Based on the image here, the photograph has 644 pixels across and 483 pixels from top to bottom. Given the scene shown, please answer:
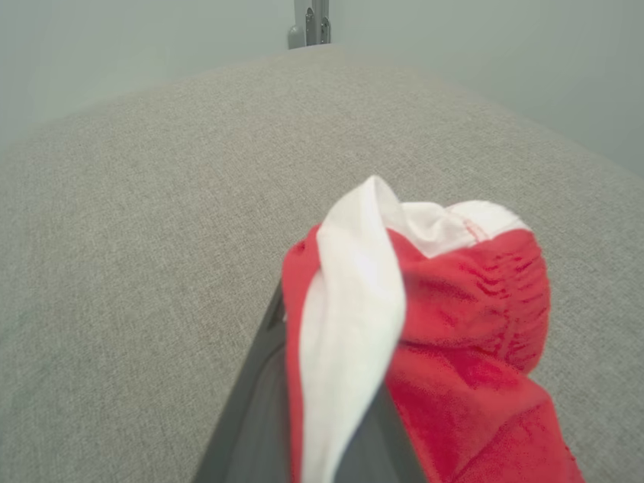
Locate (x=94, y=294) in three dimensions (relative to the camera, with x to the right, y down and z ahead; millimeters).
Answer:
(-145, 34, 229)

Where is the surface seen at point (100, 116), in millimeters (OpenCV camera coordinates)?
(-240, -136, 390)

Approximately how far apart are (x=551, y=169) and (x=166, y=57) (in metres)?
0.774

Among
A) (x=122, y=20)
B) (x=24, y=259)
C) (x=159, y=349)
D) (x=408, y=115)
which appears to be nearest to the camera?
(x=159, y=349)

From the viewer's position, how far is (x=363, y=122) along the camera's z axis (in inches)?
13.49

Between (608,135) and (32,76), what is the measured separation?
97.9cm

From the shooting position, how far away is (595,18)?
1.700 feet

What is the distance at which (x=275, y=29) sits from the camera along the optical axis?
0.897 metres

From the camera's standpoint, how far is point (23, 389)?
19.8 centimetres

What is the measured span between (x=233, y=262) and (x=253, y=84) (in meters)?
0.262

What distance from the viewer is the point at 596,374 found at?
18.3cm

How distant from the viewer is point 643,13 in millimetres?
472

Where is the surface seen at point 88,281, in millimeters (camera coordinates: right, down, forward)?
(-153, 27, 236)

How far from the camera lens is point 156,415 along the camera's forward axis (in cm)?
17.7

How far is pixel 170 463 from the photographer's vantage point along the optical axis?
0.163 metres

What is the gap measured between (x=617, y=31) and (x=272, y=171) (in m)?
0.524

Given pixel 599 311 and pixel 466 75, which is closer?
pixel 599 311

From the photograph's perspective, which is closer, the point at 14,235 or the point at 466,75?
the point at 14,235

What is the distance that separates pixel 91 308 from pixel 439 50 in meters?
0.765

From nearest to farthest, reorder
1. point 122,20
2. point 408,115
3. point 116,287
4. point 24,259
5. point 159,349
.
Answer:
point 159,349, point 116,287, point 24,259, point 408,115, point 122,20

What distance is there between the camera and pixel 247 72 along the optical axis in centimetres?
44.7

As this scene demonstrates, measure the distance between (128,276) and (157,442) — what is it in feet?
0.354

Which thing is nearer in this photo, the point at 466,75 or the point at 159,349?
the point at 159,349
